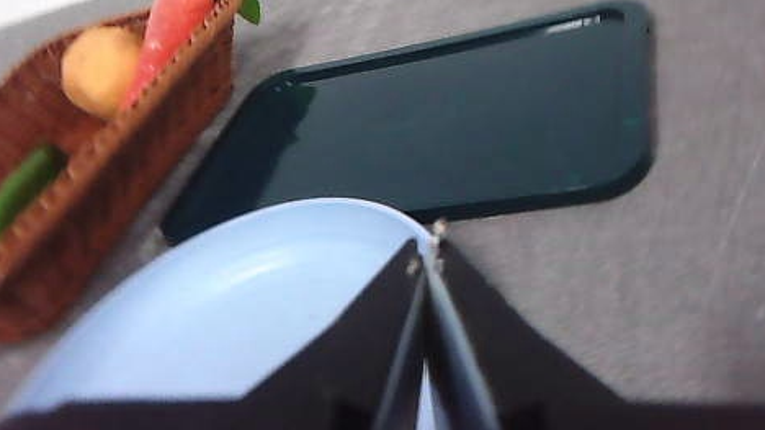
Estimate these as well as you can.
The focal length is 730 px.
Estimate the sideways and vertical offset of the plate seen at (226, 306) from the gripper's line of sight. (Unit: centimeters)
=> Left 9.0 cm, down 12.8 cm.
Estimate how much forward motion is left before the fingertips come level with the plate. (Unit: centimeters)
=> 17.4 cm.
Looking at this frame, should the TCP go left to align with the brown wicker basket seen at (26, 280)?
=> Yes.
Give me the depth of the brown wicker basket. (Unit: centimeters)
=> 35.0 cm.
Which way is the green pepper from the fingertips, left or right, and how far? (Unit: centimeters)
=> Left 24.3 cm.
